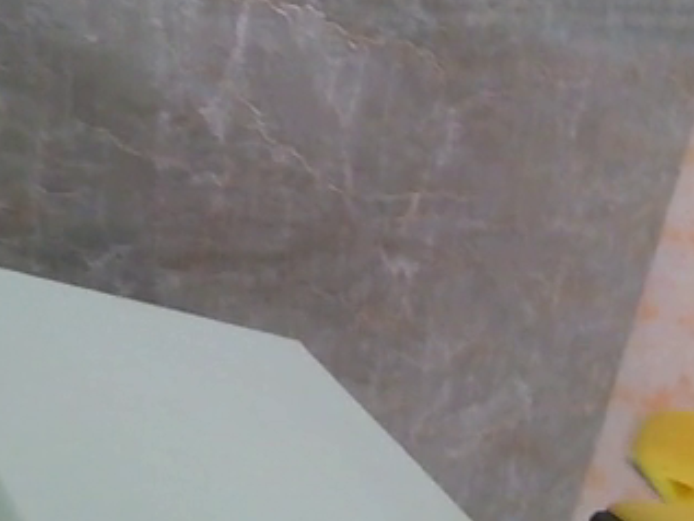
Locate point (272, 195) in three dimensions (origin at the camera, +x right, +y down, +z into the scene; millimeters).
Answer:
(-27, -23, 306)

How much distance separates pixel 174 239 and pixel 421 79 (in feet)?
0.487

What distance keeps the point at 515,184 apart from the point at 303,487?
31.6cm

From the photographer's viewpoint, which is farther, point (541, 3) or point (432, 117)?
point (541, 3)

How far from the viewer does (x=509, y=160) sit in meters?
0.454

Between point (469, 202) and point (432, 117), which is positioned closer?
point (432, 117)

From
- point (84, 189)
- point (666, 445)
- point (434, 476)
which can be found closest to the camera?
point (666, 445)

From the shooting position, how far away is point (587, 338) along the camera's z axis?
0.613m

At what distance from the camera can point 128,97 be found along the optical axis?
0.243 m

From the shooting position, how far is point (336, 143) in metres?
0.330

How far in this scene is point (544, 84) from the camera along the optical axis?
46.9 centimetres

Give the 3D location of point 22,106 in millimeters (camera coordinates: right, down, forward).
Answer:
(-85, -40, 216)

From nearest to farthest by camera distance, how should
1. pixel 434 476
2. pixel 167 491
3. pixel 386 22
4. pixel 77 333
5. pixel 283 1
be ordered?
pixel 167 491 < pixel 77 333 < pixel 283 1 < pixel 386 22 < pixel 434 476

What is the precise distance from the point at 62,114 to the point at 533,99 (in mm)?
297

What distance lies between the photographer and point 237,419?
191mm

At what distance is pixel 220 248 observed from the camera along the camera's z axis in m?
0.290

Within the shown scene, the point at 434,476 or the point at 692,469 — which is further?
the point at 434,476

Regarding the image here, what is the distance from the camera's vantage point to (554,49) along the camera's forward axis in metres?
0.472

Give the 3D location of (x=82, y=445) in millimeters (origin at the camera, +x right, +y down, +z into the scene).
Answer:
(-43, 30, 138)

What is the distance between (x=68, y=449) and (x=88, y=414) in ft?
0.046

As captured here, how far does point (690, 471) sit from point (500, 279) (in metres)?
0.289

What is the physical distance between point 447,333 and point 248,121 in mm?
191

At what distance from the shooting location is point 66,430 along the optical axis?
139 mm
